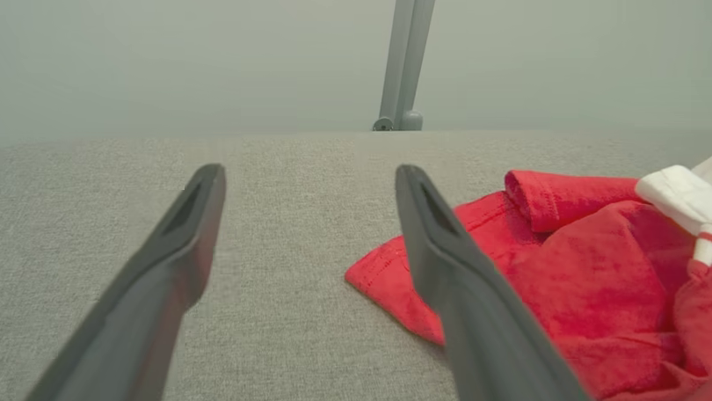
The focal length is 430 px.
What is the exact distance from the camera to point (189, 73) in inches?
26.09

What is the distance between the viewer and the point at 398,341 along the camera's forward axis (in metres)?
0.256

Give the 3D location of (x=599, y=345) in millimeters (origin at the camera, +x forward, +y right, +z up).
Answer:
(217, 110, -65)

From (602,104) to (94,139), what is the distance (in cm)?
90.5

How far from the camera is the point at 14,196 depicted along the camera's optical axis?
31.8 centimetres

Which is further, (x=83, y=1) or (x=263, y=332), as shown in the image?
(x=83, y=1)

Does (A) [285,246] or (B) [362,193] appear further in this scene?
(B) [362,193]

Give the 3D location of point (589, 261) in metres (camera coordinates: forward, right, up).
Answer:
(0.253, 0.125, -0.032)

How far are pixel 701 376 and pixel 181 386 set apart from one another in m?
0.225

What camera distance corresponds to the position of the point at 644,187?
245 millimetres

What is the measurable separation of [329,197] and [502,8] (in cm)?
56.2

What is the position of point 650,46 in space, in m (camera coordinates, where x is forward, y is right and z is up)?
(0.832, 0.544, 0.288)

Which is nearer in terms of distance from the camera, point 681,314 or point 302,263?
point 681,314

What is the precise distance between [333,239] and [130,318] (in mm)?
249

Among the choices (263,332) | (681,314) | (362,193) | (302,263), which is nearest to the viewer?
(681,314)

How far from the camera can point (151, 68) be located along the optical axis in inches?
25.30

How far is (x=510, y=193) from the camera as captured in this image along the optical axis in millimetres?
346

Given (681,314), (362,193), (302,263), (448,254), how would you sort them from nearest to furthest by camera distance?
(448,254), (681,314), (302,263), (362,193)

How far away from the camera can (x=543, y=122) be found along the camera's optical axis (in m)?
0.890

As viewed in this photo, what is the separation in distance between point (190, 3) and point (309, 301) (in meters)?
0.537

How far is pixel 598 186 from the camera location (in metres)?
0.312

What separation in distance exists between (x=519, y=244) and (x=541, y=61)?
606 mm

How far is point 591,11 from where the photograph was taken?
2.515 ft
